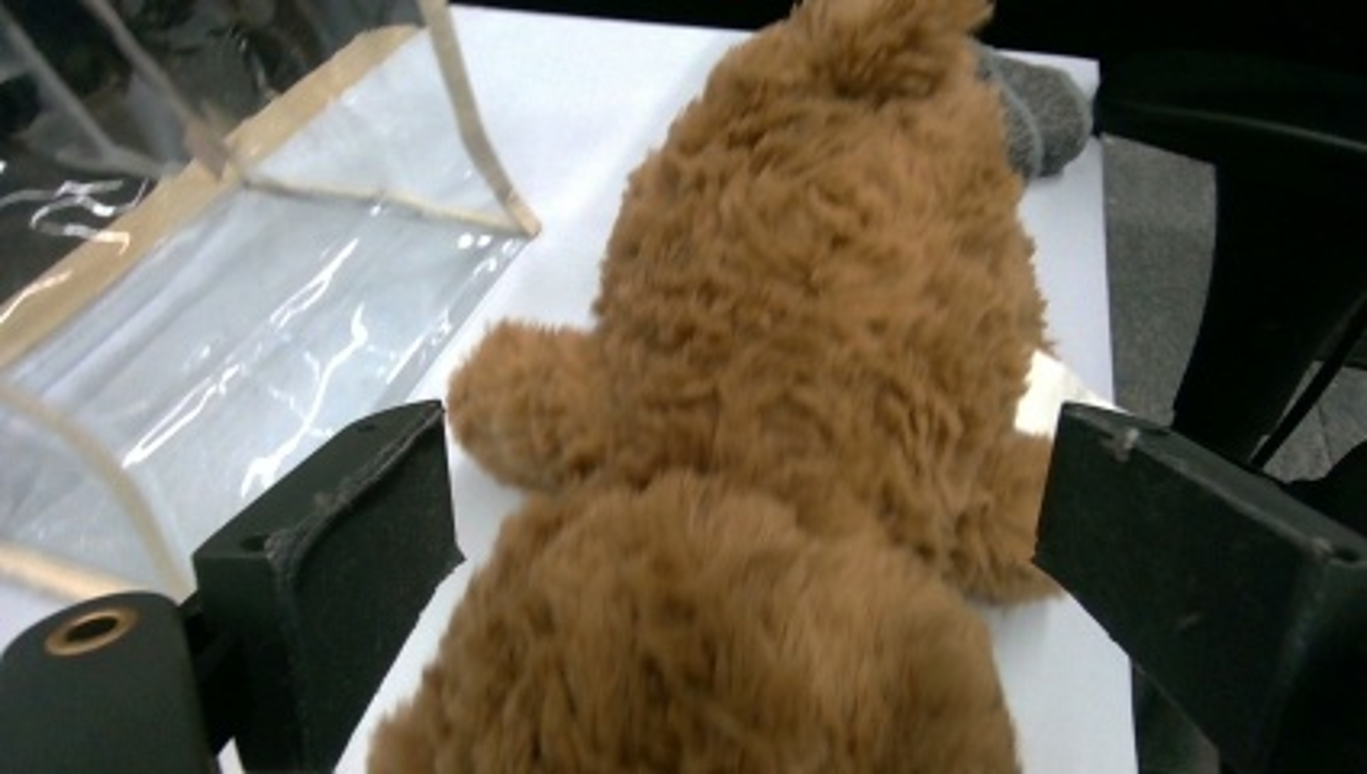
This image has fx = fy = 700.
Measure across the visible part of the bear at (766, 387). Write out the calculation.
Physical size ≈ 16.7 cm
Edge pixels: (449, 387), (1026, 387)
Apparent size = 1026 - 449 = 577 px
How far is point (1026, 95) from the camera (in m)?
0.368
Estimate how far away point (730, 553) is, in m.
0.131
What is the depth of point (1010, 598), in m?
0.182
